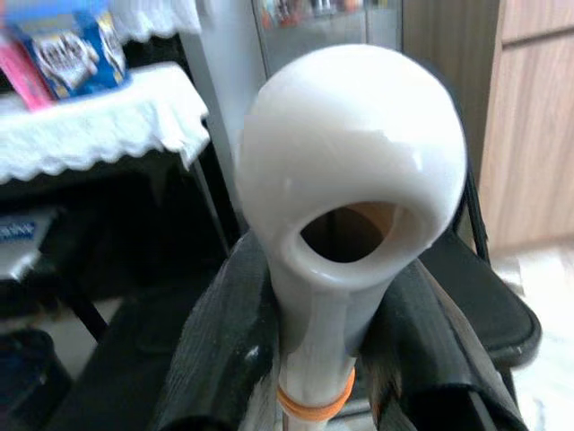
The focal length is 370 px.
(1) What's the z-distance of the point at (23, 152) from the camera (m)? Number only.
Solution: 0.736
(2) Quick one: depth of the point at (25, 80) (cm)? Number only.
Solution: 72.6
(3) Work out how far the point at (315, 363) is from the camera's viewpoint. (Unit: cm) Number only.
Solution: 8.0
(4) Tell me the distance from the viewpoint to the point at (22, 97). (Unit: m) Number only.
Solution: 0.736
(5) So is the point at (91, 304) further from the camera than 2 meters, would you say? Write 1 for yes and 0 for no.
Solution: 0
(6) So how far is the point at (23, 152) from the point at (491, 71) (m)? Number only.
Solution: 1.044
